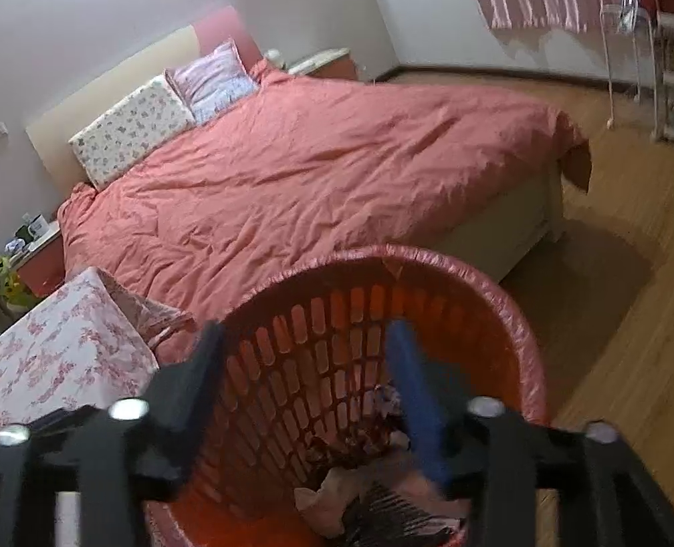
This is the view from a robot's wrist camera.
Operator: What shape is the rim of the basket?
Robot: The basket's rim is round.
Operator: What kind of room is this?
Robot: A bedroom
Operator: Pick the nearer of the wooden floor seen at (645,365) and the surface at (273,153).
Robot: The wooden floor seen at (645,365)
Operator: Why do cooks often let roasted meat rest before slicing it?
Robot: So it keeps its juices
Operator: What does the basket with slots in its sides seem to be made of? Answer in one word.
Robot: Plastic
Operator: The surface at (495,370) closer than 60 centimetres to the lens? (Y/N)
Robot: Y
